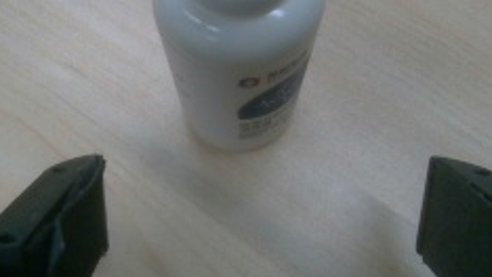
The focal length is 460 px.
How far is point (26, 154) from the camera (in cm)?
12.5
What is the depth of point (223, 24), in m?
0.07
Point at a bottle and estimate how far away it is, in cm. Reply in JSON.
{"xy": [238, 36], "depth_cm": 7.2}
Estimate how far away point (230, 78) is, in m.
0.08
